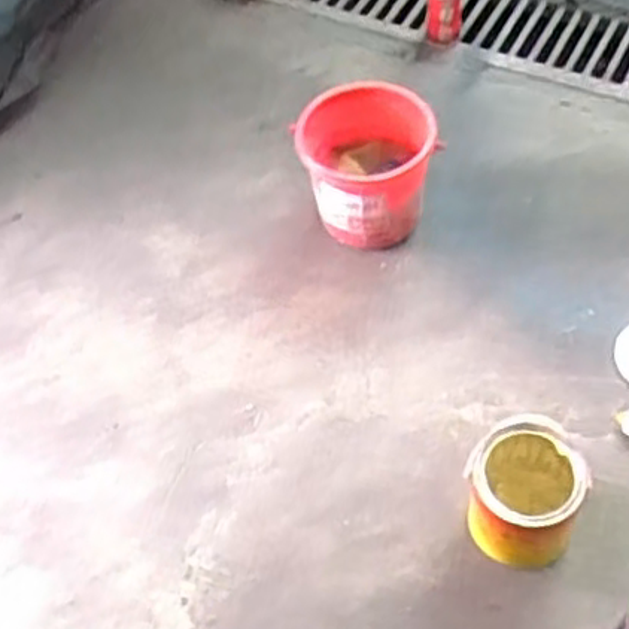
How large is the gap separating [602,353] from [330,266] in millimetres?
523

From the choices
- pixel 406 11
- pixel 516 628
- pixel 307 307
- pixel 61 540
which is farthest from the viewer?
pixel 406 11

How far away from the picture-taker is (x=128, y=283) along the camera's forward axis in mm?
1740

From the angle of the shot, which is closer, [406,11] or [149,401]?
[149,401]

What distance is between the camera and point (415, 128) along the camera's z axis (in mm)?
1697

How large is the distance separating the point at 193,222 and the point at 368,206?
359 mm

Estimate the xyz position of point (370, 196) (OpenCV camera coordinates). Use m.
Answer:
(0.098, -0.207, 1.625)

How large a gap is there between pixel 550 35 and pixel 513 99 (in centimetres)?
44.0

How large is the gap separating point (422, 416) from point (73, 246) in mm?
729

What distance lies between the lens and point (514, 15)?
2.33 meters

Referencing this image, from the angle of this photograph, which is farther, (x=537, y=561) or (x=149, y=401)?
(x=149, y=401)

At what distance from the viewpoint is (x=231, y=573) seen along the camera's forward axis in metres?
1.43

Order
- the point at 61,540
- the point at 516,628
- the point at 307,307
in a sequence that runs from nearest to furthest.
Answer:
1. the point at 516,628
2. the point at 61,540
3. the point at 307,307

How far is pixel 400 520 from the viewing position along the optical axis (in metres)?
1.46

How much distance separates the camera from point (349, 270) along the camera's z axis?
1.77 m

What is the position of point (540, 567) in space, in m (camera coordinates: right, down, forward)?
(0.332, 0.371, 1.367)

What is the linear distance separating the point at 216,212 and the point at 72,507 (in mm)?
620

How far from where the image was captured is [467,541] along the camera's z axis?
55.27 inches

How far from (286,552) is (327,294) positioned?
1.483 ft

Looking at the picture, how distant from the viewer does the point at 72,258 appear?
5.775 ft

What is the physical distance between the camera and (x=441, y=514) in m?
1.44

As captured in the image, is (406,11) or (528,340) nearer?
(528,340)

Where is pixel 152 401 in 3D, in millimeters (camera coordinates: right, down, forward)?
(-274, 148, 1606)
